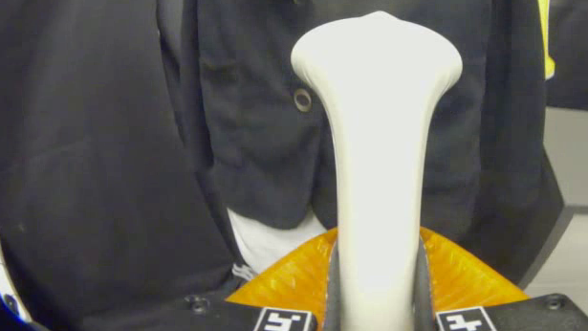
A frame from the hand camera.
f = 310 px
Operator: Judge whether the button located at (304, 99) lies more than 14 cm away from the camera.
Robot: Yes
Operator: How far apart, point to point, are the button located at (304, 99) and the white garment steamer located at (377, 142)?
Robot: 19.5 cm
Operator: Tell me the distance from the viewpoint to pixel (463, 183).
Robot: 28.8 cm
